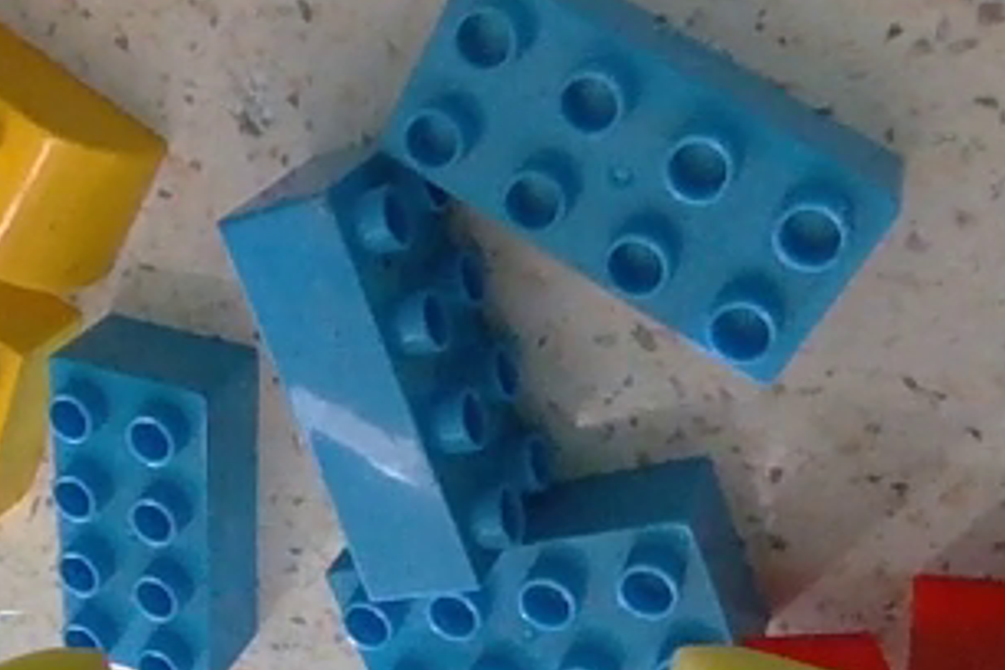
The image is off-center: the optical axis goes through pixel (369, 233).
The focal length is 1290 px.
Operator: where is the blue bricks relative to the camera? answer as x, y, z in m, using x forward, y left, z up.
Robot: [0.170, -0.034, 0.010]
